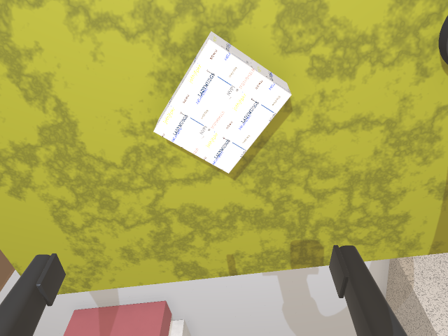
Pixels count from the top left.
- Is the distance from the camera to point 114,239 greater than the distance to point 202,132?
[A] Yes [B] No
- [A]
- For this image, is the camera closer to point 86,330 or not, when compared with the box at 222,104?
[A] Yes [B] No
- [B]
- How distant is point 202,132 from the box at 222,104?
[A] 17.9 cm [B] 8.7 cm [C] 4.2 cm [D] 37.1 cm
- [C]
